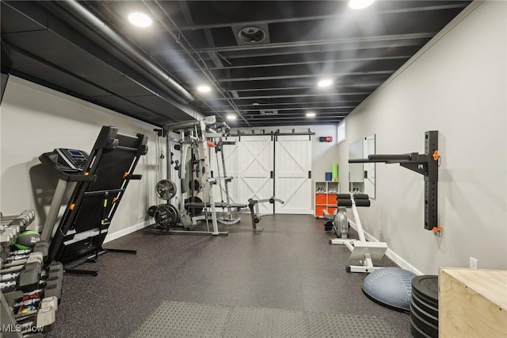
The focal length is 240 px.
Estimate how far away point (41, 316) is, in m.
1.653
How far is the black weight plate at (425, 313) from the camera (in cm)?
169.6
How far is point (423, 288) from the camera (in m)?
1.831
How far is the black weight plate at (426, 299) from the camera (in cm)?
169.7
